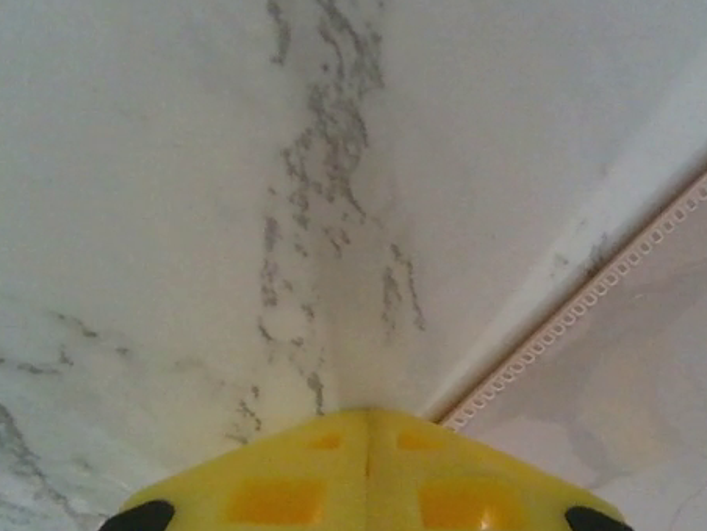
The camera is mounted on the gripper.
Question: Tell me how far into the scene the bare marble counter located at column 102, row 110 sits, measured from the camera.
Answer: ~0.056 m

Question: How far from the camera would you say the surface at column 354, row 511 is?
Answer: ~0.064 m

Question: What depth does the camera see the surface at column 10, row 320 at?
Answer: ~0.066 m

Question: Which is closer: the surface at column 415, row 359, the surface at column 163, row 514?
Answer: the surface at column 163, row 514

Question: Can you tell me whether the surface at column 327, row 329 or the surface at column 592, row 420 is closer to the camera?
Answer: the surface at column 327, row 329

Question: I want to know how far the surface at column 399, row 411 is from the camera.
Answer: ~0.090 m

